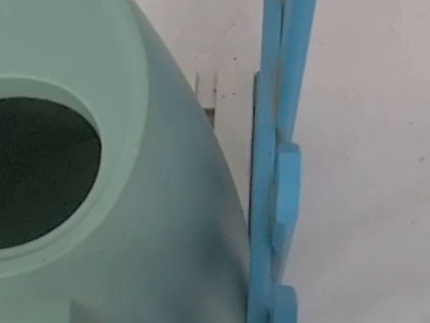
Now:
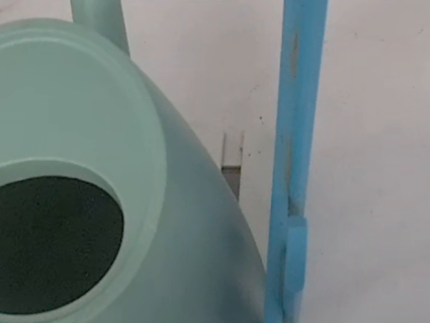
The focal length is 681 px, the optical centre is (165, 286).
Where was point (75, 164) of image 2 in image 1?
[46, 82]
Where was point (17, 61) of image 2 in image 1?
out of view
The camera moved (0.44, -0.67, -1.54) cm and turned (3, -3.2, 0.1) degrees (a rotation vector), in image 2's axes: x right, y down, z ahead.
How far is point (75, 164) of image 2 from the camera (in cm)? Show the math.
Match in image 1: (46, 82)
Lens distortion: small, but non-square pixels can throw off triangulation
Depth by eye ~ 18.8 cm
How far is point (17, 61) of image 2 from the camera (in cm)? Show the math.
Match in image 1: out of view, so can't triangulate
Depth by eye ~ 19.4 cm
